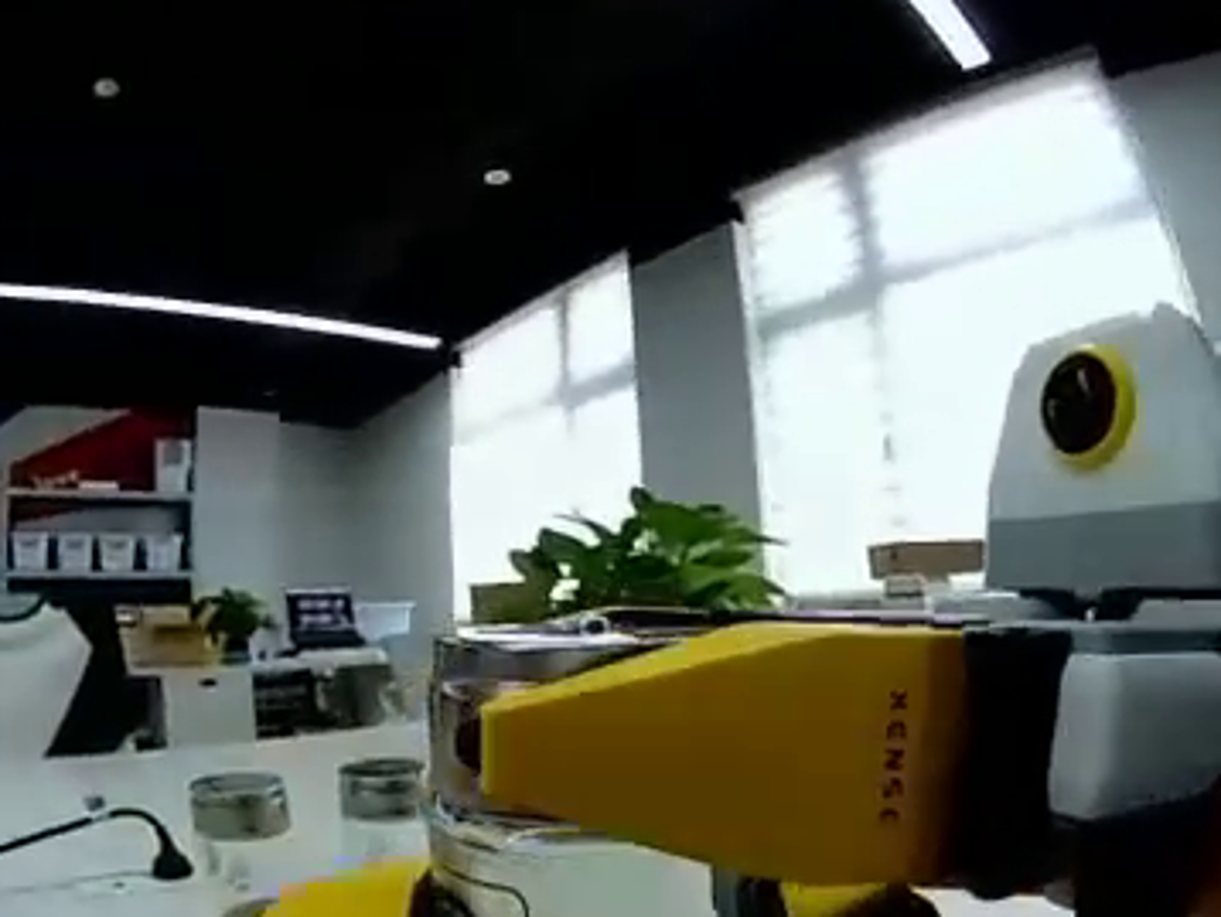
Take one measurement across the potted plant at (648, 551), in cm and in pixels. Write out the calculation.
Physical size ≈ 37.2 cm
Endpoints: (513, 559), (765, 545)
Apparent size = sqrt((765 - 513)^2 + (559 - 545)^2) = 252 px
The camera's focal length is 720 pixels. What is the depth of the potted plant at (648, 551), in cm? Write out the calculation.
Depth = focal length * physical size / apparent size = 720 * 37.2 / 252 = 106.3 cm
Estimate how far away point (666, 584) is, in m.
0.933
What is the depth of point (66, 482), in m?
3.992
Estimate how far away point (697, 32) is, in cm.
206.4
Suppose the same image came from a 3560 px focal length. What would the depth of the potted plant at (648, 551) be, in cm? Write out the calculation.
Depth = focal length * physical size / apparent size = 3560 * 37.2 / 252 = 525.5 cm
